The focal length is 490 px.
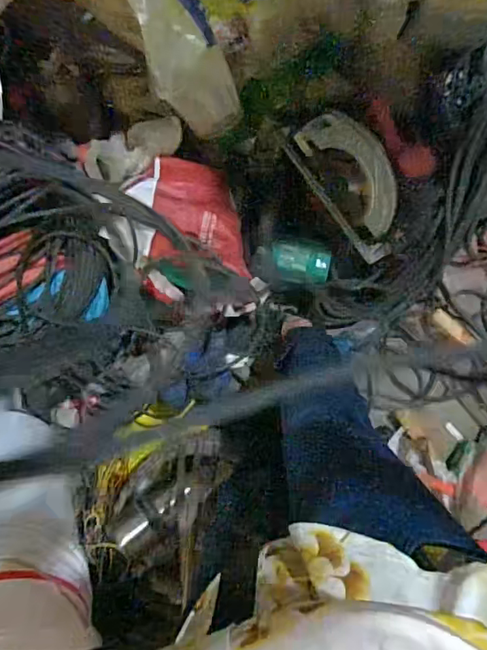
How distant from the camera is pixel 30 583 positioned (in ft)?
2.128

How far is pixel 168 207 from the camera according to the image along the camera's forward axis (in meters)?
0.830

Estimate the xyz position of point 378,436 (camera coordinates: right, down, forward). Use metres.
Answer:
(0.297, 0.244, 1.101)

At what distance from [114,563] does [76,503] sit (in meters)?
0.122

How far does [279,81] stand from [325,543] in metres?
0.733

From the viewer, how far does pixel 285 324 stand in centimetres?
100.1

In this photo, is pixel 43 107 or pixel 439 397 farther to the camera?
pixel 439 397

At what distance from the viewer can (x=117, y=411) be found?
103.2 cm

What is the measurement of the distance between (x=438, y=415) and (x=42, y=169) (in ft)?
3.122

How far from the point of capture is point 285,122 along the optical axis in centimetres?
85.5

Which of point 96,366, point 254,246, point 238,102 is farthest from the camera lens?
point 96,366

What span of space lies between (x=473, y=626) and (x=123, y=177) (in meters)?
0.835

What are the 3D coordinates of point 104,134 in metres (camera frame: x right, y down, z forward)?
(-0.257, -0.352, 0.889)

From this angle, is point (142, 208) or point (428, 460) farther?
point (428, 460)

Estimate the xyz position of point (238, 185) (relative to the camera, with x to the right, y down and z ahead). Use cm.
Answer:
(-0.9, -25.3, 87.6)

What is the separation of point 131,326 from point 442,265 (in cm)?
68.0

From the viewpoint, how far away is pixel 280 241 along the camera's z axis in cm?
92.2

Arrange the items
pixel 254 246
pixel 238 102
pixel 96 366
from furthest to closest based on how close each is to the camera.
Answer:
pixel 96 366, pixel 254 246, pixel 238 102

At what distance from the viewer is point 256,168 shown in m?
0.874

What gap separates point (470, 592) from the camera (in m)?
0.331

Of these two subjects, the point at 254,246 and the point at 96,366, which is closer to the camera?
the point at 254,246

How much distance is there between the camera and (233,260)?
82.2 centimetres

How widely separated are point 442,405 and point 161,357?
0.630 metres
